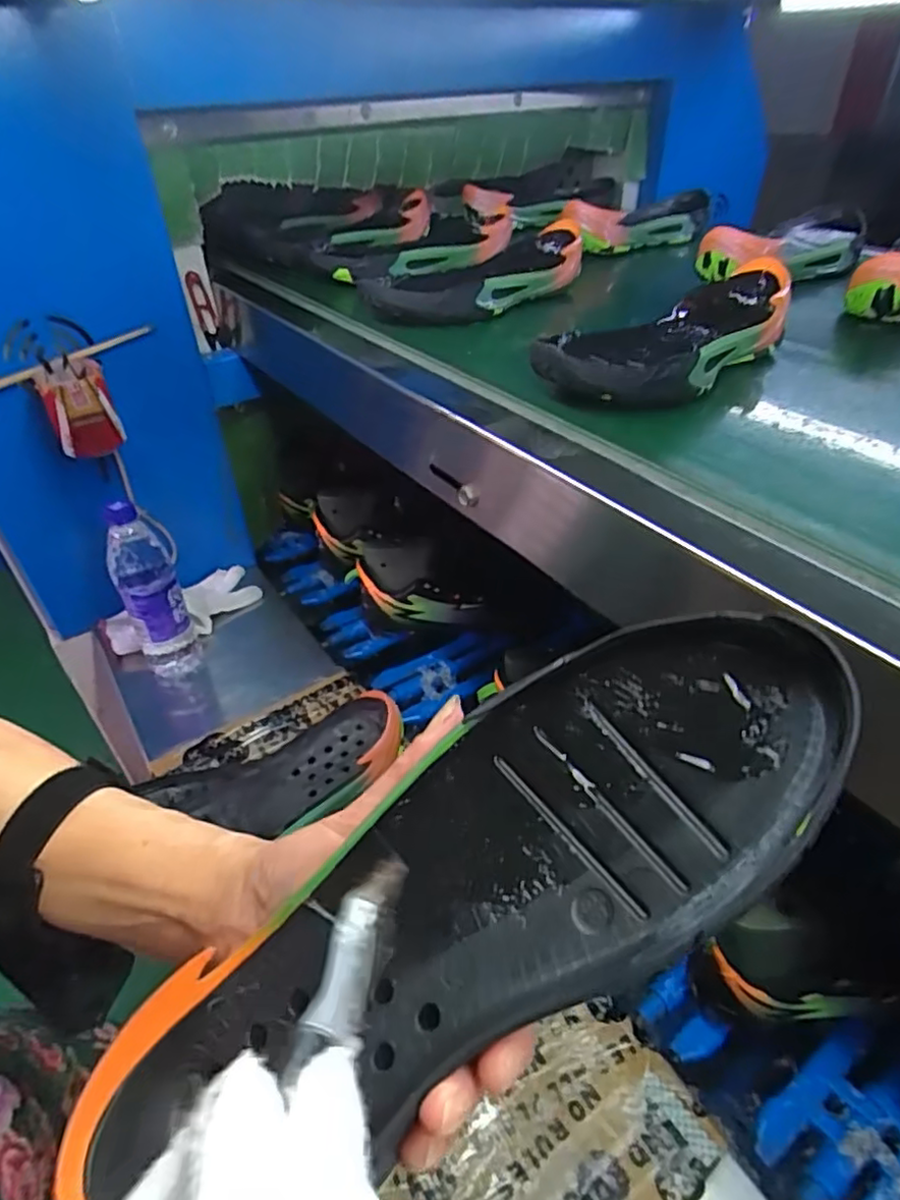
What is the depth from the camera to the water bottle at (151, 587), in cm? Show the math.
Edge pixels: (122, 500), (167, 674)
Physical size across the line of sight ~ 21.1 cm
Size in pixels = sqrt((167 - 122)**2 + (674 - 500)**2) = 180 px
Focal length ~ 650 px
Distance = focal length * physical size / size in pixels = 650 * 21.1 / 180 = 76.2 cm
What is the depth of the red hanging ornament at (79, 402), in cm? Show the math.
Edge pixels: (61, 361), (98, 459)
Physical size across the line of sight ~ 11.4 cm
Size in pixels = sqrt((98 - 61)**2 + (459 - 361)**2) = 105 px
Distance = focal length * physical size / size in pixels = 650 * 11.4 / 105 = 70.6 cm
